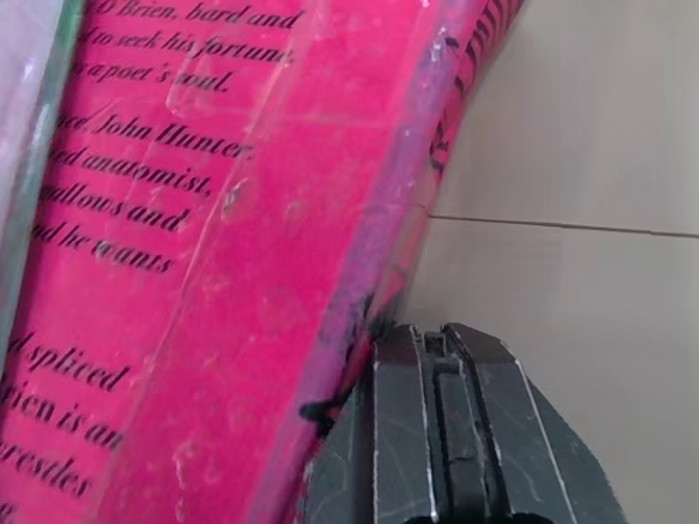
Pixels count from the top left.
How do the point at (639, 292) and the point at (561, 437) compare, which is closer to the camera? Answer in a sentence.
Of the point at (639, 292) and the point at (561, 437), the lower depth value goes to the point at (561, 437).
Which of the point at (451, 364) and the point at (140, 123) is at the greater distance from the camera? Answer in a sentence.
As for the point at (451, 364) and the point at (140, 123), the farther away is the point at (140, 123).
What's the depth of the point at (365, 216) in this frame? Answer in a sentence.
The image puts the point at (365, 216) at a depth of 8.4cm.
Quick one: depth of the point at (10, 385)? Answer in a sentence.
Along the camera's viewing axis, the point at (10, 385) is 9.6cm out.
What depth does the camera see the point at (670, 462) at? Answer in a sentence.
Seen from the camera, the point at (670, 462) lies at a depth of 9.0cm.
